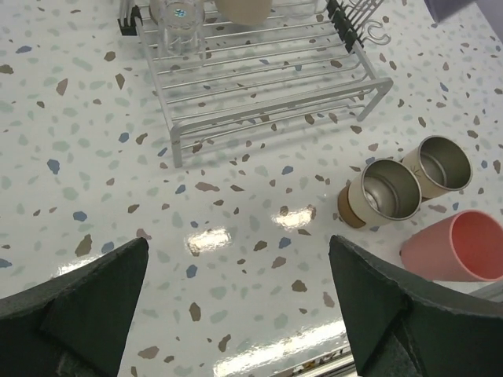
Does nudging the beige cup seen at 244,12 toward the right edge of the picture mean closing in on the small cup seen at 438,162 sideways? yes
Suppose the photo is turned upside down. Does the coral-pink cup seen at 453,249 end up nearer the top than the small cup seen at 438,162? yes
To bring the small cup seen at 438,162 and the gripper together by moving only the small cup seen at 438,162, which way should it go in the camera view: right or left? left
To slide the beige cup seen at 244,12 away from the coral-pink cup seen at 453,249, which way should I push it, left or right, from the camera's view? left
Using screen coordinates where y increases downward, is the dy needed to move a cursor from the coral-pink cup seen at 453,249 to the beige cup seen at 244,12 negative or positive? negative
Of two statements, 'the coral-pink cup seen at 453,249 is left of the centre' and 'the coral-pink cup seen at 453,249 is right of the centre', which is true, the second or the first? the second
